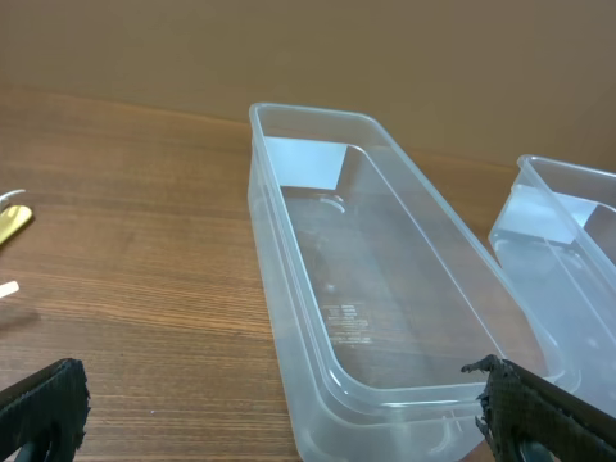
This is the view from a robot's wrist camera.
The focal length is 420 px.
Estimate the camera's range to the point at x=454, y=426.

I'd estimate 8.3 inches.

I'm trying to figure out how much farther back the point at x=478, y=109 is than the point at x=154, y=422. Any idea?

Just about 14.9 inches.

What's the distance from my viewpoint to the point at x=359, y=41?

Close to 21.4 inches.

Give me the range from the camera to the point at x=508, y=429.

3.4 inches or so.

